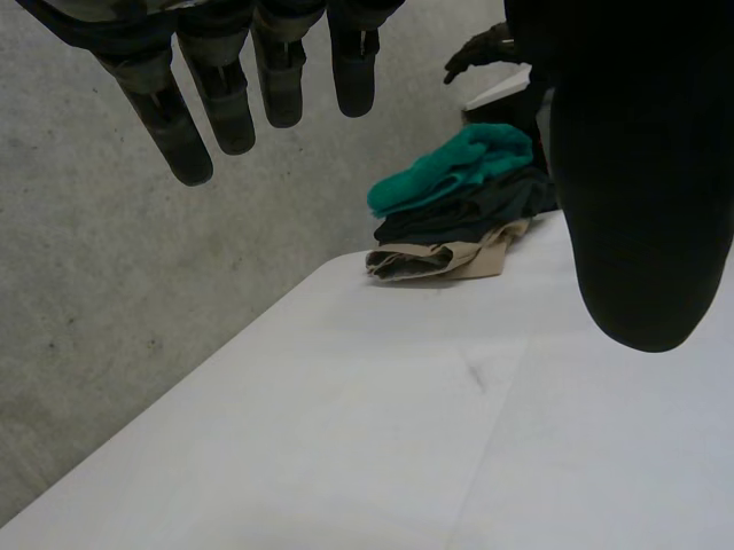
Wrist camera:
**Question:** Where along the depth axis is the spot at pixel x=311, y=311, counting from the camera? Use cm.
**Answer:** 75.9 centimeters.

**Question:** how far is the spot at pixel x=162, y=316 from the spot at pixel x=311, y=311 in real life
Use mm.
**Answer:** 236 millimeters.

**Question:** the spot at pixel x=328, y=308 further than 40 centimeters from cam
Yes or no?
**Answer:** Yes.

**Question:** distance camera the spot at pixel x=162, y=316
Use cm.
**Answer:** 71.3 centimeters.

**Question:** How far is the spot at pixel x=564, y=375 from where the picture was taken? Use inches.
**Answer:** 14.8 inches.

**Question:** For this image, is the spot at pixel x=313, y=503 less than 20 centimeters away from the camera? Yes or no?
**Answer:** No.

